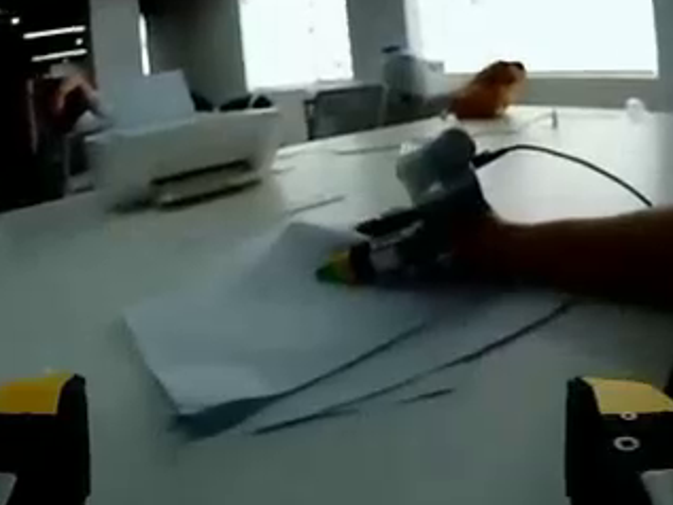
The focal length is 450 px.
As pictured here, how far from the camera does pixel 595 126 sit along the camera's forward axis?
1.25 m

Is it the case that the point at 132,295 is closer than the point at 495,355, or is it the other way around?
the point at 495,355

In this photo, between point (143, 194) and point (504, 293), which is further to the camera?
point (143, 194)

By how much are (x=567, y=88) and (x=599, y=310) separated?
2.30 m

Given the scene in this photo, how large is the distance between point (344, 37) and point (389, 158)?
2757mm

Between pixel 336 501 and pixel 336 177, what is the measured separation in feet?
2.46

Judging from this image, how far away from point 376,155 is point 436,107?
157.6 centimetres

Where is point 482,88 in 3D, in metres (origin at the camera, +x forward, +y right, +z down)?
(1.637, 0.594, -0.637)

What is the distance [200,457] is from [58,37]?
6348 millimetres

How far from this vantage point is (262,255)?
516 millimetres

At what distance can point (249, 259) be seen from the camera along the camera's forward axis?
1.729 feet

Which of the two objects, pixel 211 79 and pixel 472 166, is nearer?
pixel 472 166

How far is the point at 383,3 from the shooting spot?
2904mm

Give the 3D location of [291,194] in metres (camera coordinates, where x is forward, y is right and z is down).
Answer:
(0.817, -0.082, -0.107)

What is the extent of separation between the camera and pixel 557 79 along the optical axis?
7.095 ft

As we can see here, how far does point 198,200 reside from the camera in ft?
2.73

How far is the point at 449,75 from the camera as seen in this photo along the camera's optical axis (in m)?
2.73

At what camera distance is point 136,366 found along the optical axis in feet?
1.08

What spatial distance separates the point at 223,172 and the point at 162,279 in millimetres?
506

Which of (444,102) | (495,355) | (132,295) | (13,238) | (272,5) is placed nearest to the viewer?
(495,355)

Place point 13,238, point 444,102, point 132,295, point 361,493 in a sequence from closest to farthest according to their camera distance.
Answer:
point 361,493, point 132,295, point 13,238, point 444,102

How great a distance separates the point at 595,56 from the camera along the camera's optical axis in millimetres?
1951

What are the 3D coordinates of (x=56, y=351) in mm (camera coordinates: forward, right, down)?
(342, -249, 100)
